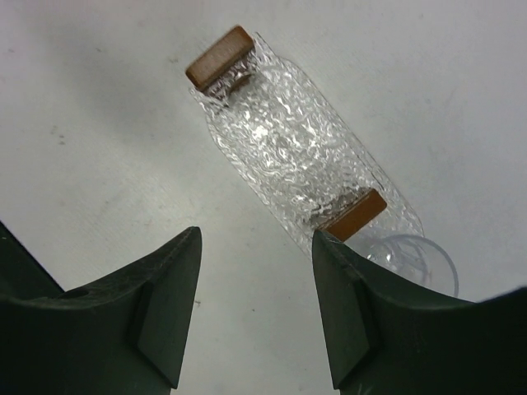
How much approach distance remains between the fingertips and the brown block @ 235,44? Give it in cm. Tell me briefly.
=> 17.5 cm.
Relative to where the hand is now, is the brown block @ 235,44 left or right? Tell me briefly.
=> The brown block @ 235,44? left.
